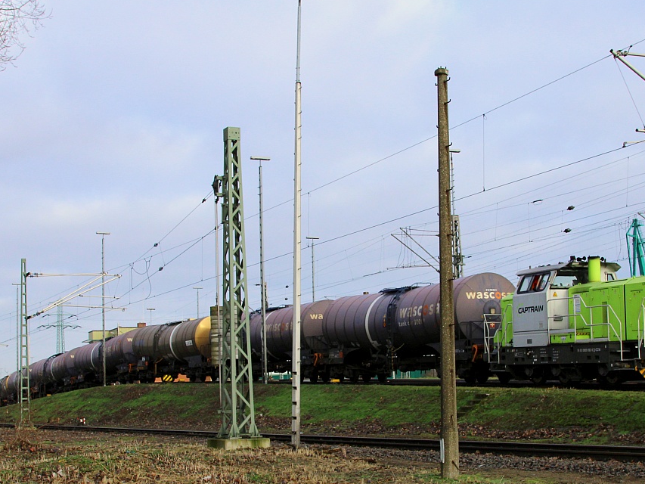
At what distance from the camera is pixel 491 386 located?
81.3 feet

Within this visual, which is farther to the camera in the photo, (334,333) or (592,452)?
(334,333)

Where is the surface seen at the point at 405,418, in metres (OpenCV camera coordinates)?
(2.41, 5.12, 22.97)

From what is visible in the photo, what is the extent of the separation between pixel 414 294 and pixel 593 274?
23.2 ft

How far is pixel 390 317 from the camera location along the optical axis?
28752 millimetres

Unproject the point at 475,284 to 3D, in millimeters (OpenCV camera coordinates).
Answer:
(5059, 1421, 26424)

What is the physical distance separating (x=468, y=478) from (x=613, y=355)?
9.67 metres

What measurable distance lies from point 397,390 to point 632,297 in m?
8.46

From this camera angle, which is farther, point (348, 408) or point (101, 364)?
point (101, 364)

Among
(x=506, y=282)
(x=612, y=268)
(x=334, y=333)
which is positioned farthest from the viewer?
(x=334, y=333)

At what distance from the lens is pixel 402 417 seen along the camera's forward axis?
911 inches

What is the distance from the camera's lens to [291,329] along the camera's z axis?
3402 centimetres

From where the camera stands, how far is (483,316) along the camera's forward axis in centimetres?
2543

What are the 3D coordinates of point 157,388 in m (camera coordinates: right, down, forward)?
(-8.44, 7.50, 40.13)

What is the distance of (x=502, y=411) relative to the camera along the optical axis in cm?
2076

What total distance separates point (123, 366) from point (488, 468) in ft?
129

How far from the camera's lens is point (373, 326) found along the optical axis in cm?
2982

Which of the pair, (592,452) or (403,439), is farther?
(403,439)

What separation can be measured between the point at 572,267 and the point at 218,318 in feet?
34.5

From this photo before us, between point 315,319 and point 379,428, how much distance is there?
35.6ft

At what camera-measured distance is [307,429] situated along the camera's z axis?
24945 millimetres

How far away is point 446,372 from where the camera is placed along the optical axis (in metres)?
12.6

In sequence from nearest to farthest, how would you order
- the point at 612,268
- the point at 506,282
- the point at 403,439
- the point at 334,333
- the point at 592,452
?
the point at 592,452
the point at 403,439
the point at 612,268
the point at 506,282
the point at 334,333
